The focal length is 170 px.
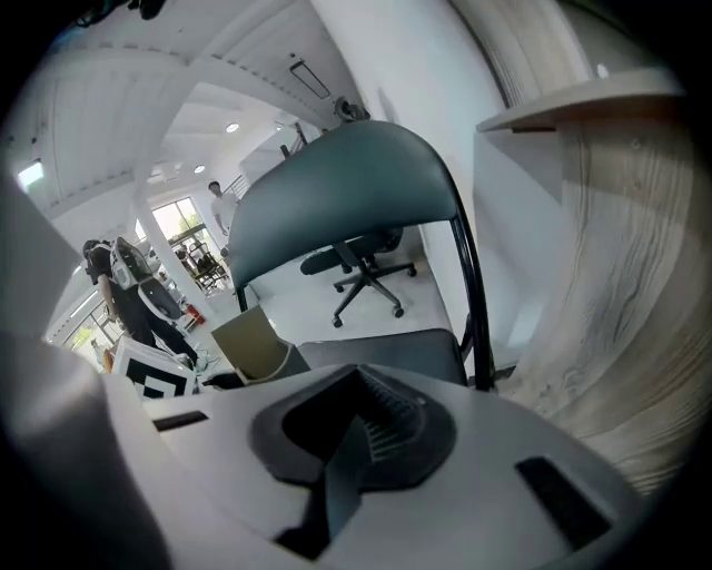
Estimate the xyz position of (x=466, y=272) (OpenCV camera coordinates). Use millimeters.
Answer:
(124, -14, 171)

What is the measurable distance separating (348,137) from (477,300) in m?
0.272

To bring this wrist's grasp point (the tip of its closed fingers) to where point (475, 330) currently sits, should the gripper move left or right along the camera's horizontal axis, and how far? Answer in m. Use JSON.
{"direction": "right", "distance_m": 0.153}

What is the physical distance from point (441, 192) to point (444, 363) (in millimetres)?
257

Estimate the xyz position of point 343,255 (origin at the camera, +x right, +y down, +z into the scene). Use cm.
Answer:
(-6.6, -13.8, 79.2)

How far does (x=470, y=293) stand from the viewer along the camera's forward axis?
17.4cm

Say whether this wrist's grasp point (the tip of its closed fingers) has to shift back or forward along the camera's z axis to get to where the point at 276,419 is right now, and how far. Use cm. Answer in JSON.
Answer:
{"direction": "back", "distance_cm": 6.1}

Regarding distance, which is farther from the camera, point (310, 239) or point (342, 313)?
point (342, 313)

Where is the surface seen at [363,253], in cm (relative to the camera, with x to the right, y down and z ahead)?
(2.9, -14.8, 78.9)

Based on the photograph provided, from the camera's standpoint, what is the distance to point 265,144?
3231 millimetres

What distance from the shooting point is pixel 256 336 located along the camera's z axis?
0.220 m

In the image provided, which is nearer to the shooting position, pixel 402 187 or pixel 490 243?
pixel 402 187

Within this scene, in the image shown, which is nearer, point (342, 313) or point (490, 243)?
point (490, 243)

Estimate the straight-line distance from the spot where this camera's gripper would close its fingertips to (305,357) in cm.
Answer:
32.0

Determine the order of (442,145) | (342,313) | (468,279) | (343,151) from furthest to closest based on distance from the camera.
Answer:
(342,313) → (442,145) → (343,151) → (468,279)

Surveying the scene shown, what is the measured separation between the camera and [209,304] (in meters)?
2.424

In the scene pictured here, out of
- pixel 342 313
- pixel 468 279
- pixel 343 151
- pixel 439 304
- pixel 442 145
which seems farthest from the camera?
pixel 342 313

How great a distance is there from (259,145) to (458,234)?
512.0 centimetres

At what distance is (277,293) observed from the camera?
1.834 metres

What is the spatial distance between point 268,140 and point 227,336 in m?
5.409

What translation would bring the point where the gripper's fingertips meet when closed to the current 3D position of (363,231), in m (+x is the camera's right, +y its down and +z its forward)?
(0.015, -0.127, 0.119)

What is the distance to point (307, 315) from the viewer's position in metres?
1.291

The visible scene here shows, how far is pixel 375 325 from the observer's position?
2.978ft

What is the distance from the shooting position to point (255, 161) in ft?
9.748

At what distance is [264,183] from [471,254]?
34.4 cm

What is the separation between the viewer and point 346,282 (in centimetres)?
125.7

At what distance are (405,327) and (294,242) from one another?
712 millimetres
